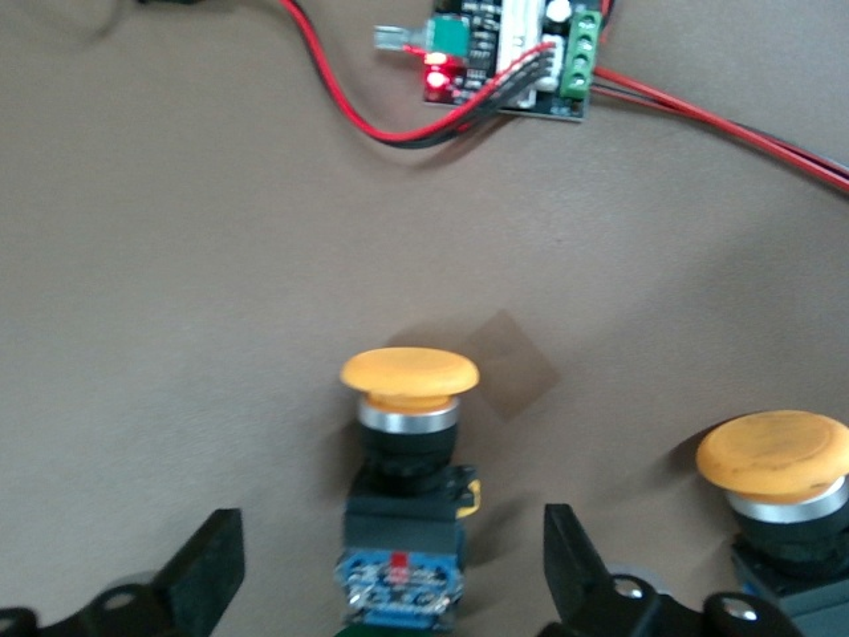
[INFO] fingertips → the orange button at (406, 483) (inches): 1.0
